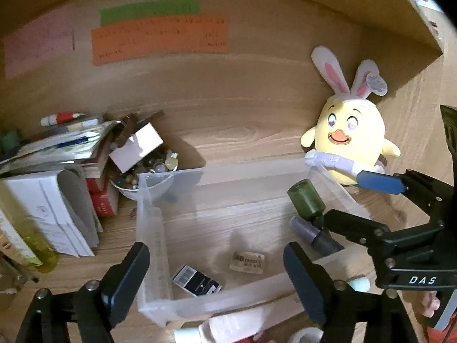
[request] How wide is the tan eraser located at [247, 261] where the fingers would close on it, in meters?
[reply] 0.026 meters.
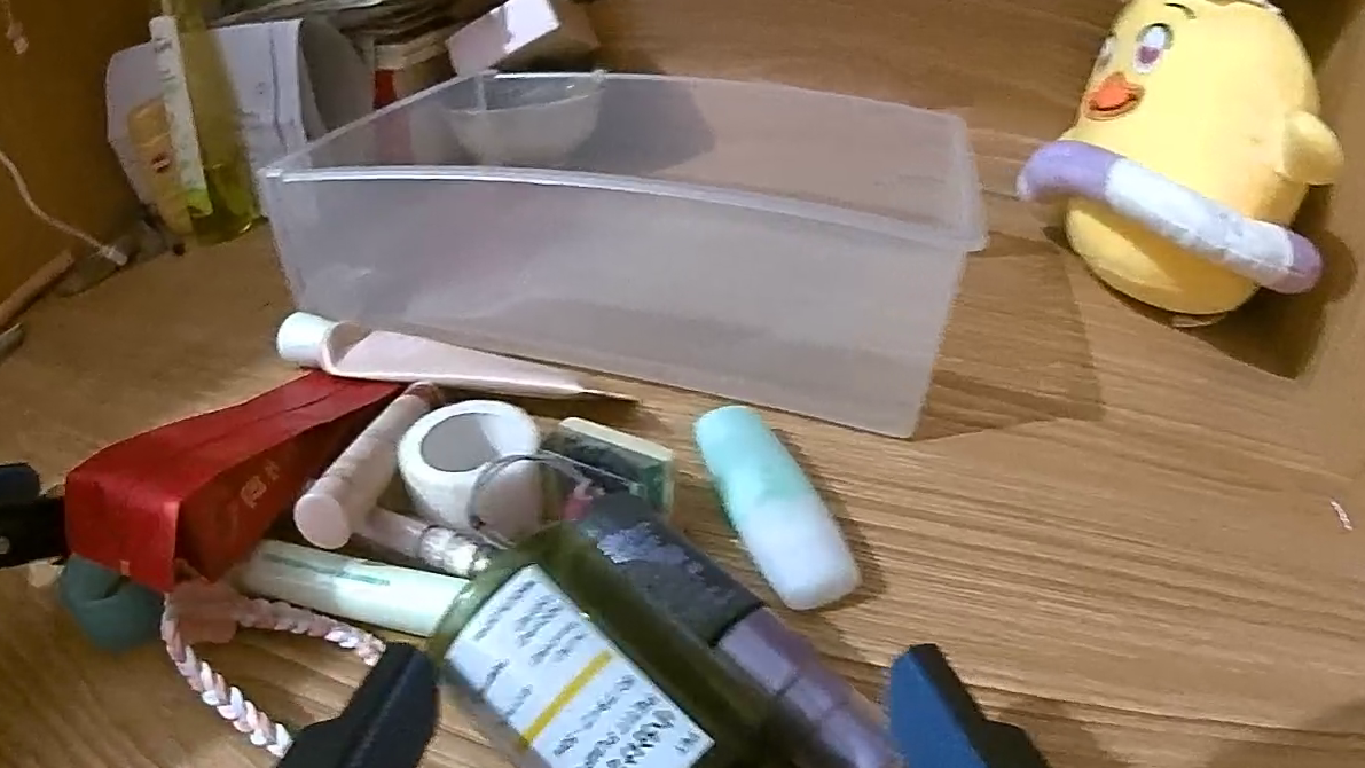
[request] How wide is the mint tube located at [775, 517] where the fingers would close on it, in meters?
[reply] 0.025 meters.
